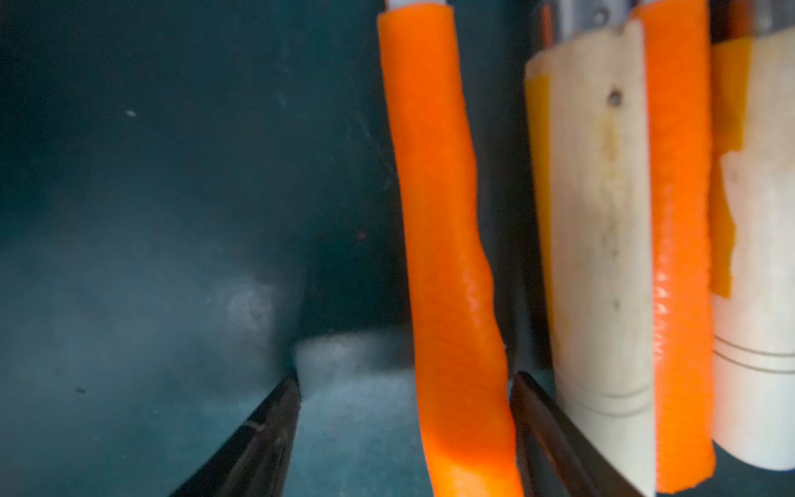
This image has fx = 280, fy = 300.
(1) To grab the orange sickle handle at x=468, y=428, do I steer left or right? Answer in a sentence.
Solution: The orange sickle handle at x=468, y=428 lies to the gripper's right.
